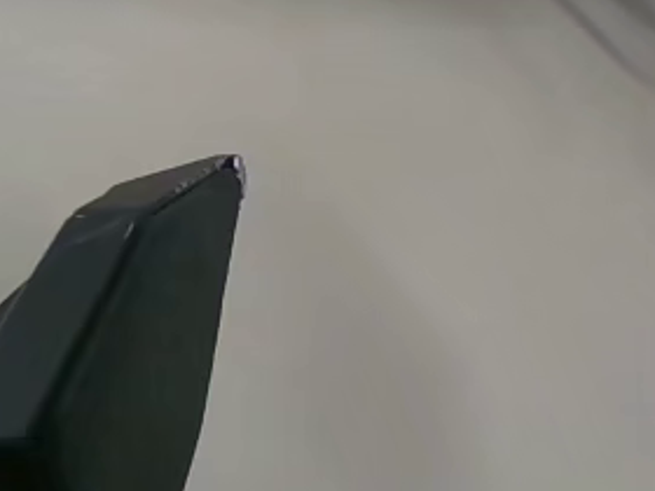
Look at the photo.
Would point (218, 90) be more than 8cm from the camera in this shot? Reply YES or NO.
YES
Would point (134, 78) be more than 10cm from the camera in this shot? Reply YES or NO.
YES
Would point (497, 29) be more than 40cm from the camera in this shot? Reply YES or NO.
NO
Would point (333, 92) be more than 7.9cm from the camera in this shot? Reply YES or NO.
YES
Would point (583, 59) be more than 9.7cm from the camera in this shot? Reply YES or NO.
YES
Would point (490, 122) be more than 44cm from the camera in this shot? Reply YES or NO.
NO
